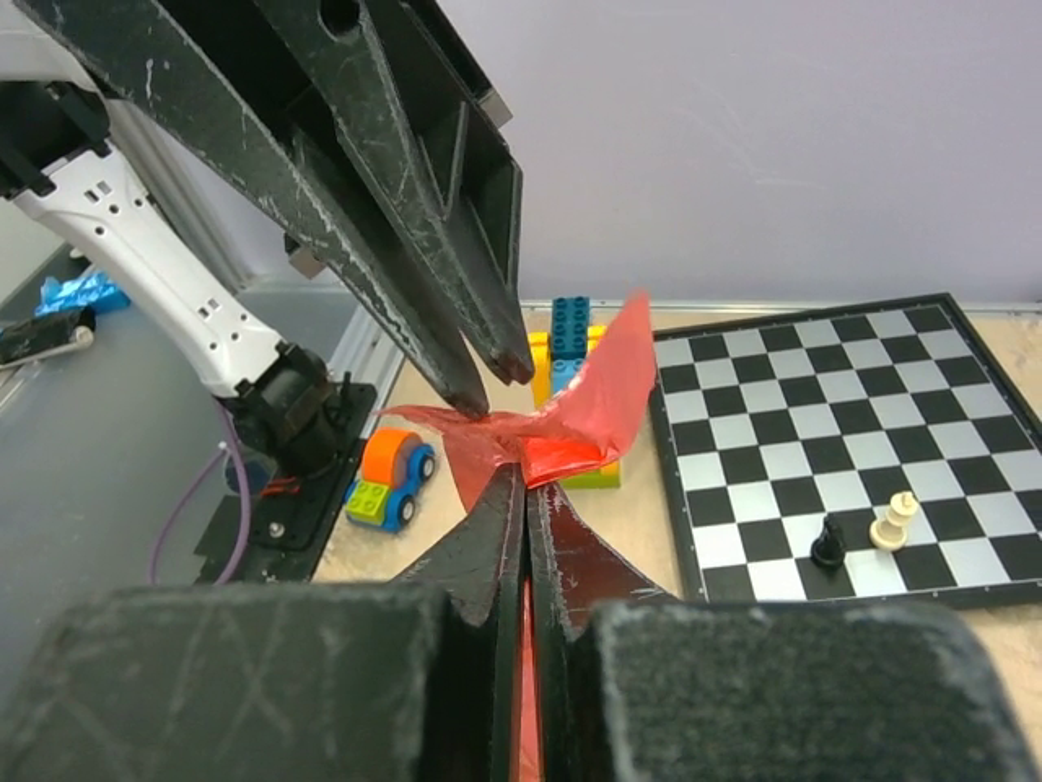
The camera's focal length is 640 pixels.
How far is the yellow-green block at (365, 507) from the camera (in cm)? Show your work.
Physical size ≈ 3.5 cm
Opposite edges: (363, 521), (370, 482)
Apparent size = √((370 - 363)² + (521 - 482)²) = 40 px
Distance = focal length · physical size / apparent size = 640 · 3.5 / 40 = 56.0 cm
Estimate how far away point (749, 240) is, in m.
0.696
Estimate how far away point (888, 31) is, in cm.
52.1
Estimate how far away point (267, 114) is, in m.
0.135
